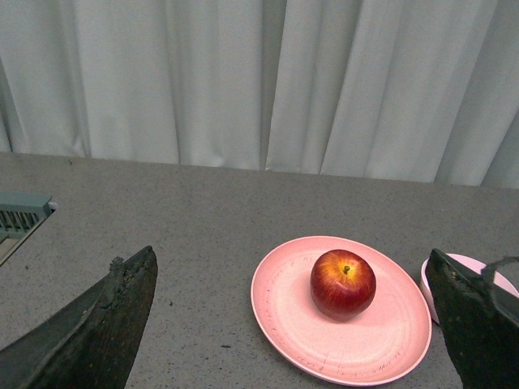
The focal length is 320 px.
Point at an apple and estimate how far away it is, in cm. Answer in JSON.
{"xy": [343, 281], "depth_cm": 37.7}
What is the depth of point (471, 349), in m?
0.080
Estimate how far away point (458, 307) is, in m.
0.084
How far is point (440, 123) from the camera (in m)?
0.674
